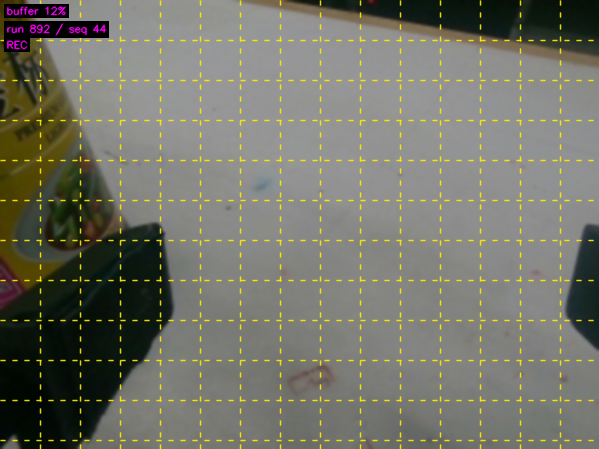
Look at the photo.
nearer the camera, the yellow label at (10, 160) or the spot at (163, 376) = the yellow label at (10, 160)
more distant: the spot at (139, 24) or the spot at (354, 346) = the spot at (139, 24)
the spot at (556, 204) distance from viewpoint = 190 millimetres
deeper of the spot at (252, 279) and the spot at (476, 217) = the spot at (476, 217)
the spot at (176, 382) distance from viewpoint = 127 millimetres
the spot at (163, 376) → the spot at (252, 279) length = 46 millimetres
